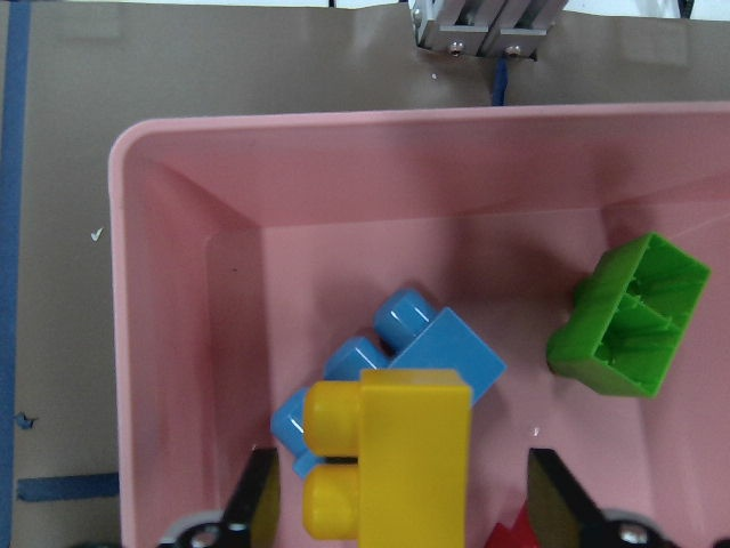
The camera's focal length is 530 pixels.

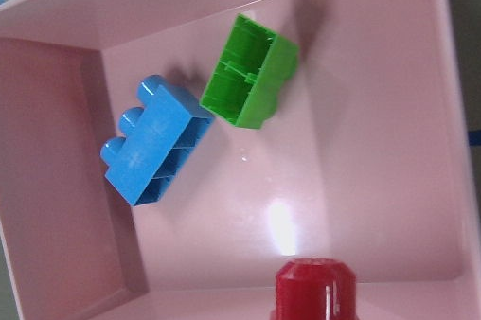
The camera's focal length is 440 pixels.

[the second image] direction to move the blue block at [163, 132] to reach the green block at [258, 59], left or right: right
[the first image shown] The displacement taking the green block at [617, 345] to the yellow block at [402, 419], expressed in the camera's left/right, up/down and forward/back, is 0.11 meters left, 0.01 meters down and 0.10 meters back.
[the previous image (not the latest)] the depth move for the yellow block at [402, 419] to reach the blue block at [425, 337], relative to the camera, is farther
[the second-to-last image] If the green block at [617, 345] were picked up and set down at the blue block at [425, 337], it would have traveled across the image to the left.
